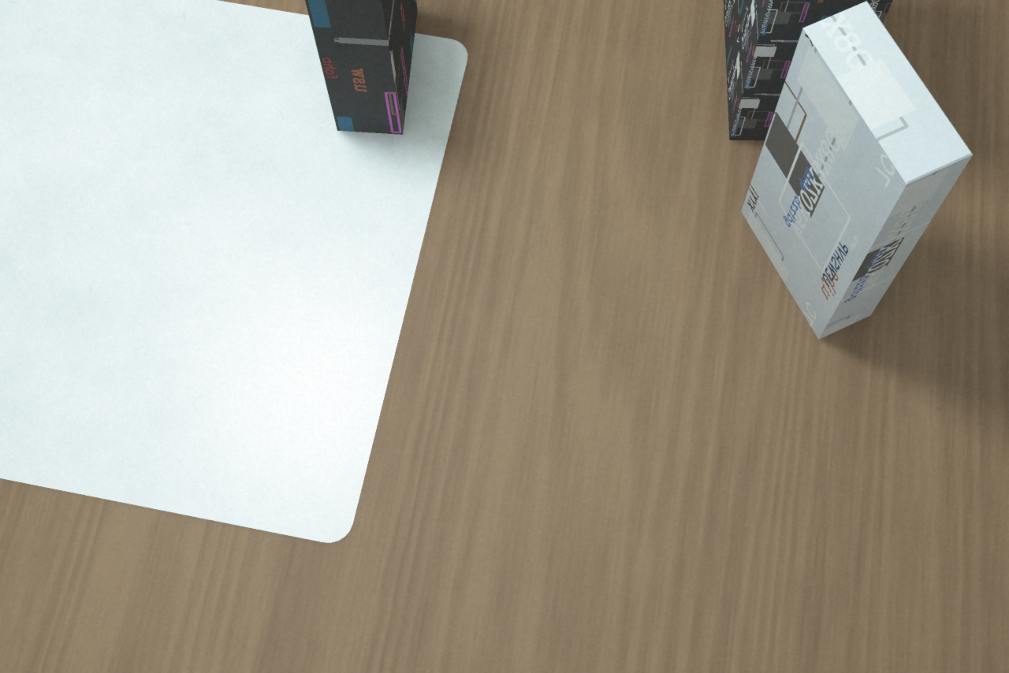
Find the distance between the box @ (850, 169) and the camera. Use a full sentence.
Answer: The image puts the box @ (850, 169) at a depth of 638 millimetres.
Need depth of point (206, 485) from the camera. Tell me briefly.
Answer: Judging by eye, point (206, 485) is 739 millimetres from the camera.
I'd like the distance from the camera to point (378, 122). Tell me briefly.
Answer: The depth of point (378, 122) is 806 millimetres.
